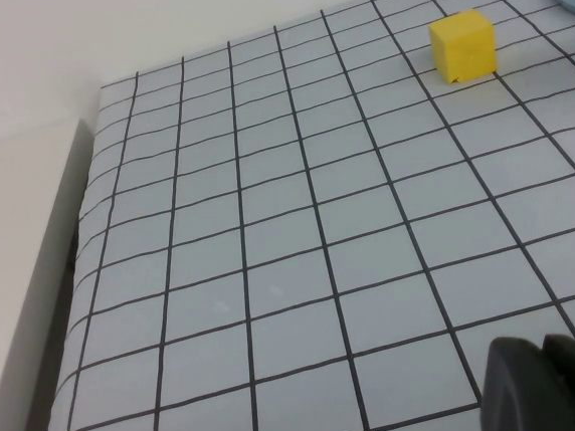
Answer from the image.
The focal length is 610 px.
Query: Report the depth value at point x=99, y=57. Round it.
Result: 56 cm.
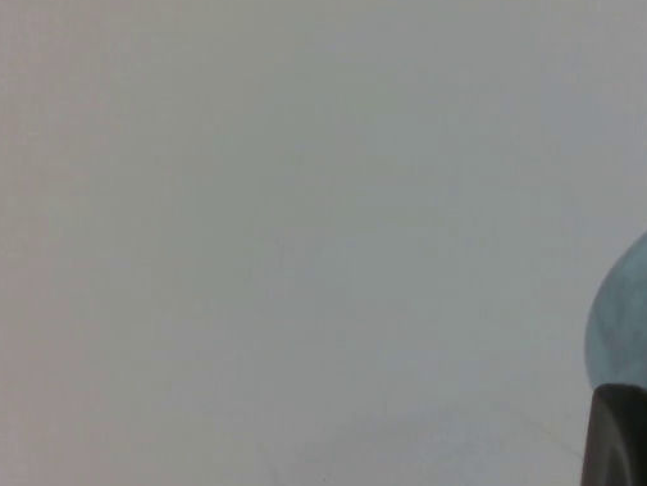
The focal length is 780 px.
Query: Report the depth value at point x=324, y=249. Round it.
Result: 44 cm.
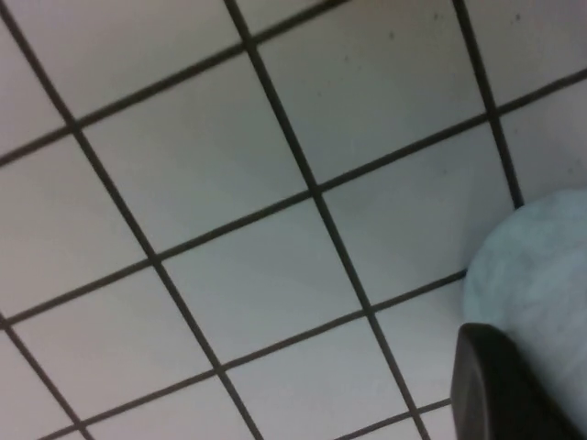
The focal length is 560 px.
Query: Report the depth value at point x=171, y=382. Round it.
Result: 18 cm.
